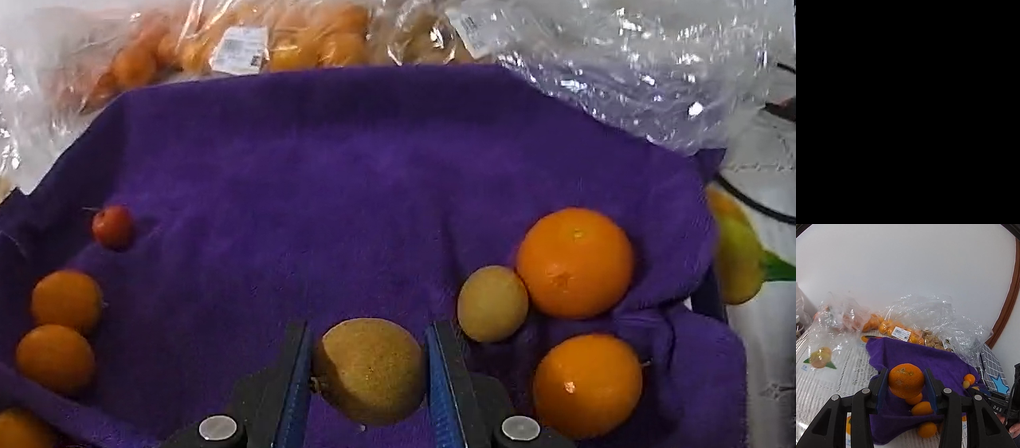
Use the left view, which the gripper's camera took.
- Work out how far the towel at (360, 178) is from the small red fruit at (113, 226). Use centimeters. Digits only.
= 13.0
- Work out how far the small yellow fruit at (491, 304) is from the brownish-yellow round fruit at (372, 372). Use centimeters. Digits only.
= 6.3
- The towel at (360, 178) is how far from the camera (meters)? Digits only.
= 0.239
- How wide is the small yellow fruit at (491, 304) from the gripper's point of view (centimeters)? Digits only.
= 2.4
